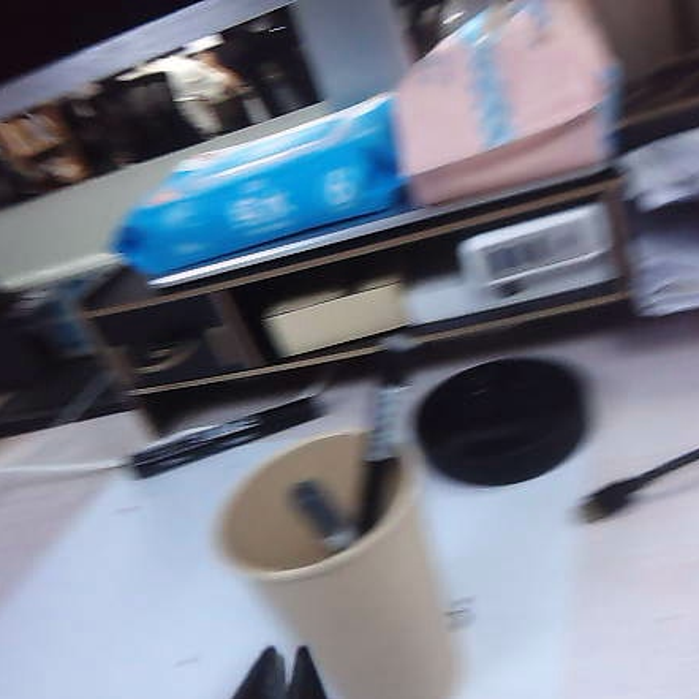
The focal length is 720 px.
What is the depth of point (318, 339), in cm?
47.5
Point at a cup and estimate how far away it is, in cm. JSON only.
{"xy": [366, 608], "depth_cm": 22.1}
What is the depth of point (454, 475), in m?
0.377
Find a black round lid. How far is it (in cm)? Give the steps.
Position in the image: (502, 419)
Endpoints: (420, 439), (584, 406)
Size in the image = √((584 − 420)² + (439 − 406)²) = 167 px
Actual size ≈ 9.0 cm
Distance = focal length × actual size / size in the image = 720 × 9.0 / 167 = 38.8 cm
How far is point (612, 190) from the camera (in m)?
0.381
